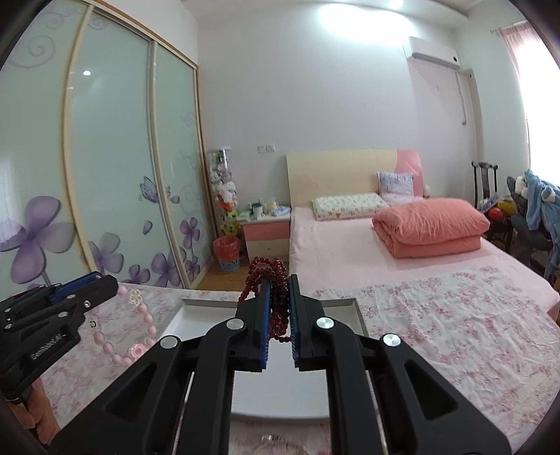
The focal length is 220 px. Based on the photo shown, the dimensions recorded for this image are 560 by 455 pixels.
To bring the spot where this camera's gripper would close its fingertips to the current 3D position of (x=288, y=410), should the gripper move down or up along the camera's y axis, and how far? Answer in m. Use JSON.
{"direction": "down", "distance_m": 0.179}

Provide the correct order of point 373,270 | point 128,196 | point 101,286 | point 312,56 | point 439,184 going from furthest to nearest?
1. point 439,184
2. point 312,56
3. point 128,196
4. point 373,270
5. point 101,286

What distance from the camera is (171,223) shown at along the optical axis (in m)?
1.529

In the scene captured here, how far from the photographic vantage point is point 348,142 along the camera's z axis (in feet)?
6.687

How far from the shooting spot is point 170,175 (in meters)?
1.551

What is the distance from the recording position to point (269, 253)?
2077 mm

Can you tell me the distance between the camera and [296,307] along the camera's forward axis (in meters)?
0.090

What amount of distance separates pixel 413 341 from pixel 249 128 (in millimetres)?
2247

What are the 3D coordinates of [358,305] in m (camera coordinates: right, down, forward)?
(0.126, 0.125, 0.313)

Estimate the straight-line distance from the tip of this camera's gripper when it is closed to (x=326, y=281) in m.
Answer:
0.915

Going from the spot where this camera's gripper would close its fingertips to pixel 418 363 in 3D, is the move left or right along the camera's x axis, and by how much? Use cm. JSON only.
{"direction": "right", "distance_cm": 4.4}

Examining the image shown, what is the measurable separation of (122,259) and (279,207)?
1.522m

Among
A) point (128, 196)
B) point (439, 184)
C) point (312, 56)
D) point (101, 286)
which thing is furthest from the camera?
point (439, 184)

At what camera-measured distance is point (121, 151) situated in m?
1.007

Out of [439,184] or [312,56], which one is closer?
[312,56]

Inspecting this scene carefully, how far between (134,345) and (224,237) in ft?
6.292

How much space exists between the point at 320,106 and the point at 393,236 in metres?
1.540

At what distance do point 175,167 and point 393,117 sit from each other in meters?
2.251

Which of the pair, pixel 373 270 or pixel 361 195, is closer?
pixel 373 270

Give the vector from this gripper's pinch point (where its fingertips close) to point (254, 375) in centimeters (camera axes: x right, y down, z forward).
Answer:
(-3.4, 16.5, 11.3)

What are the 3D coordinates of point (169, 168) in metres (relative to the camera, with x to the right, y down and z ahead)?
(-0.889, -0.473, 1.548)

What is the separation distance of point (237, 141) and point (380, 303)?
2147mm

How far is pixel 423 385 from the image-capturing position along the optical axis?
0.043 m

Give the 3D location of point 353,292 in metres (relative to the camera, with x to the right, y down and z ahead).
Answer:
(0.149, 0.131, 0.402)

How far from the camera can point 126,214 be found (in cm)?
107.9

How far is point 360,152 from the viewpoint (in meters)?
1.999

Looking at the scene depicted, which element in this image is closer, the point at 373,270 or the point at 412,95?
the point at 373,270
